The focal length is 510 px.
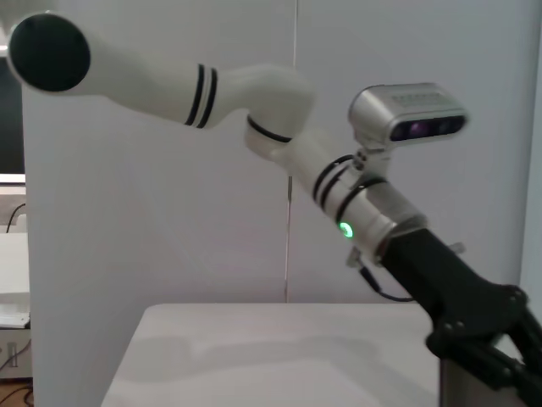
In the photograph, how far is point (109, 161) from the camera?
2.254ft

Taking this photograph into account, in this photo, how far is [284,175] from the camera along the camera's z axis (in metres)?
0.72

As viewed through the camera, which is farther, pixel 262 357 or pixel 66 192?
pixel 66 192

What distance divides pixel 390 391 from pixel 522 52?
52.4 cm

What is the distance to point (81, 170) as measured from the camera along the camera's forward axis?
2.248ft

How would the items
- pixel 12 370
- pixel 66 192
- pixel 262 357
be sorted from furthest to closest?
pixel 12 370 → pixel 66 192 → pixel 262 357

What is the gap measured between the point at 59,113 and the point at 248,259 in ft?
1.04

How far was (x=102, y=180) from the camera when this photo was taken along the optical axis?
0.69 m

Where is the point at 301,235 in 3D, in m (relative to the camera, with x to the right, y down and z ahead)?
(0.035, 0.044, 0.736)

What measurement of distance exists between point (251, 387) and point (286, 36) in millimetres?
454

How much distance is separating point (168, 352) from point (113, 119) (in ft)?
1.03

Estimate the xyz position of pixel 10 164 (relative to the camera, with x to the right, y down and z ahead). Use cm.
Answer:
(-142.0, -21.4, 276.4)

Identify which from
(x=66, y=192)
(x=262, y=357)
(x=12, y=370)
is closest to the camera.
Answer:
(x=262, y=357)

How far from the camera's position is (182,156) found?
0.70 m

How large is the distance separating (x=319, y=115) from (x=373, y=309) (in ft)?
0.94

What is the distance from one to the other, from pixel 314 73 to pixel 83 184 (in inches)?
13.66

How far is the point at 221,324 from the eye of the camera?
64.3cm

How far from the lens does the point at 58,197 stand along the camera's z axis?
68.7 centimetres

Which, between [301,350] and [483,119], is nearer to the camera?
[301,350]

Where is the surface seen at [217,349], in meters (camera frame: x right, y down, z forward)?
(-0.066, 0.160, 0.568)

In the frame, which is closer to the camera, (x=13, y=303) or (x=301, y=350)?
(x=301, y=350)

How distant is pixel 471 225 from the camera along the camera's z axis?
2.534 feet

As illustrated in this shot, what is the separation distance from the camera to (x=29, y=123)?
2.193 ft
